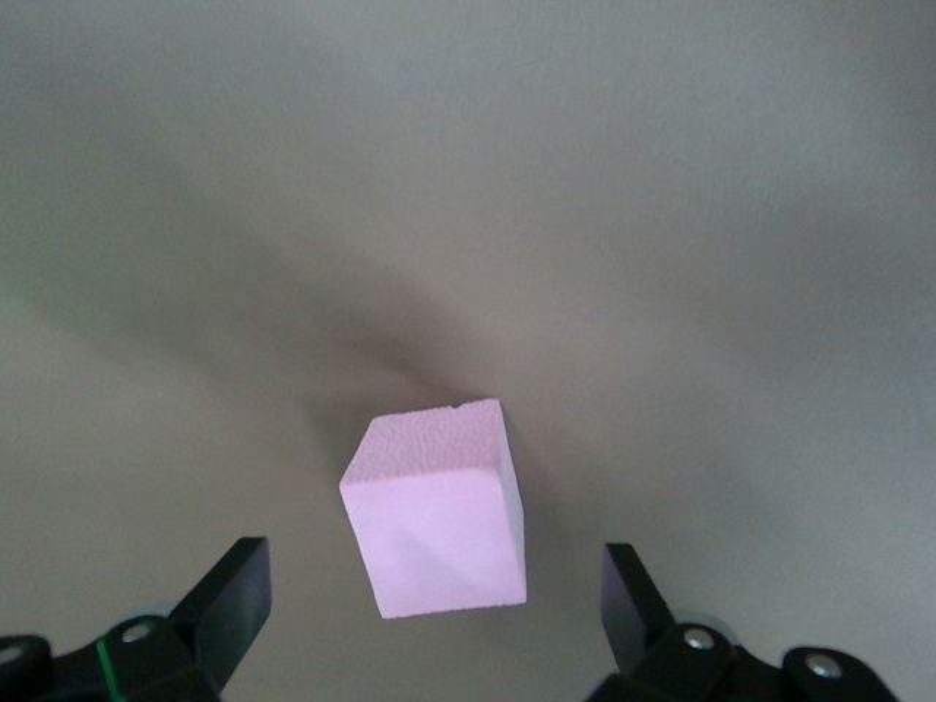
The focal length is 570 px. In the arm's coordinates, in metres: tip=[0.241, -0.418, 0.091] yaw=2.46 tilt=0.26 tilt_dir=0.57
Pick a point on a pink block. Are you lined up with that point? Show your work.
Pink block: at (430, 496)
Where the gripper would land: (449, 508)
Gap right in the picture ≈ -0.007 m
Gap up in the picture ≈ 0.004 m
Picture right, in the arm's axes = (cos(yaw), sin(yaw)) = (cos(2.46), sin(2.46)) = (-0.777, 0.630)
Picture up, in the arm's axes = (-sin(yaw), cos(yaw)) = (-0.630, -0.777)
Move = gap right × picture right + gap up × picture up = -0.007 × (-0.777, 0.630) + 0.004 × (-0.630, -0.777) = (0.003, -0.008) m
New position = tip + move = (0.241, -0.418) + (0.003, -0.008) = (0.244, -0.426) m
Distance to move = √(0.003² + (-0.008)²) = 0.009 m
Lined up (within 0.02 m)? 0.009 < 0.02, so yes
